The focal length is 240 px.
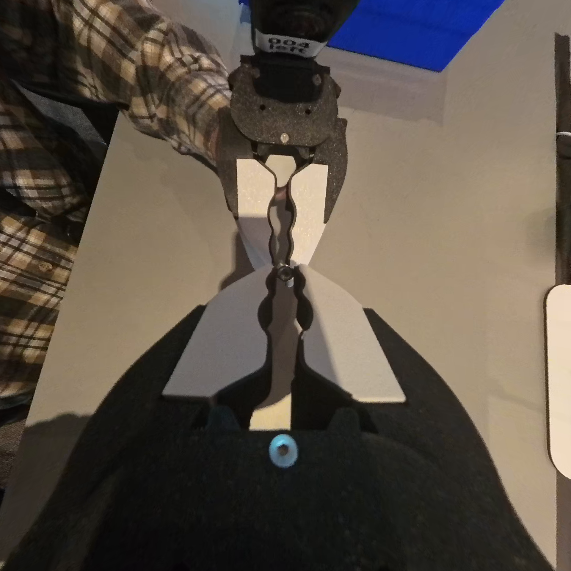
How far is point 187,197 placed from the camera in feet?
0.935

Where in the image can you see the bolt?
(288, 282)

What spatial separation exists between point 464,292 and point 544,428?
18.0 cm

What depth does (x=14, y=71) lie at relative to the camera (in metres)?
0.282

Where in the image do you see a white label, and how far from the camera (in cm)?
(288, 46), 13.8 cm

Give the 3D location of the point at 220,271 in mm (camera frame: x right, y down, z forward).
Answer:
(-75, -16, 276)

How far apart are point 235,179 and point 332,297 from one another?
0.380 ft

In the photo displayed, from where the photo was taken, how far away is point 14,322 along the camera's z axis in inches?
11.21

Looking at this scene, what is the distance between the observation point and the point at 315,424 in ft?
0.858

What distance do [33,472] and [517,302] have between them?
56.6 centimetres

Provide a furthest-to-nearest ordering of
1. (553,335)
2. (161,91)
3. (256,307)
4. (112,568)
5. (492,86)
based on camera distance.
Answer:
1. (492,86)
2. (553,335)
3. (161,91)
4. (256,307)
5. (112,568)

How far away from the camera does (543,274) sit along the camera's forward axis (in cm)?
31.0

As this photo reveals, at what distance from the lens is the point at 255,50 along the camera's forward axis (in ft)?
0.504

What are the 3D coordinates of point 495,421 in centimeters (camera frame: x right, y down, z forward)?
(24.4, 15.8, 27.9)

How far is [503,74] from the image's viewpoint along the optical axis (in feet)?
1.143

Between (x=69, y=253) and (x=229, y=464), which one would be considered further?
(x=69, y=253)

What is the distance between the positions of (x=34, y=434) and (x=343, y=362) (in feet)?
1.112

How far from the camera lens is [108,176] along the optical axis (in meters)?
0.280

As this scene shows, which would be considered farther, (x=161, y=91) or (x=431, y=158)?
(x=431, y=158)
